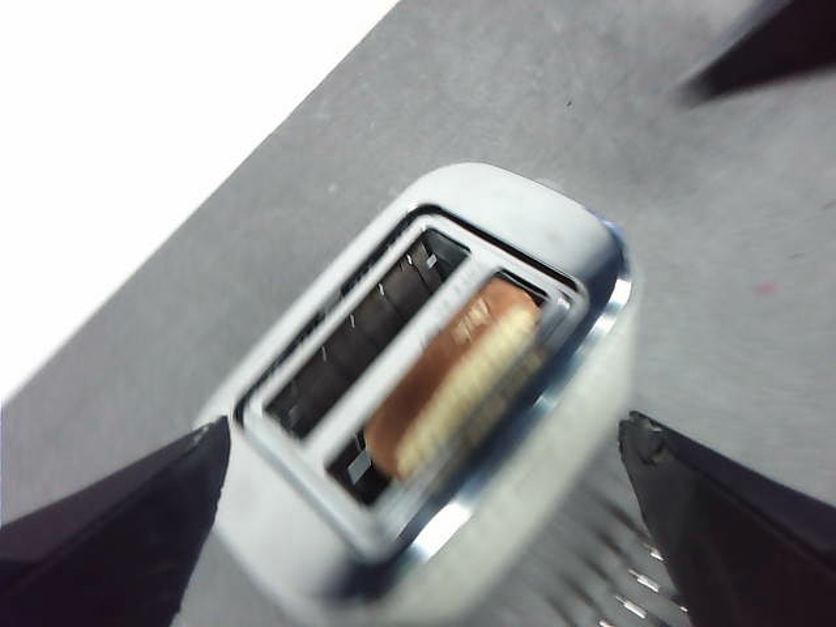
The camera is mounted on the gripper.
Lateral offset, tool tip to the toaster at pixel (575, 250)? In centimetres, please. Number only. Use signs: + is right.
7.6
Along the gripper's pointing direction, would the toaster lie beyond a 8 cm advance? Answer yes or no.
yes
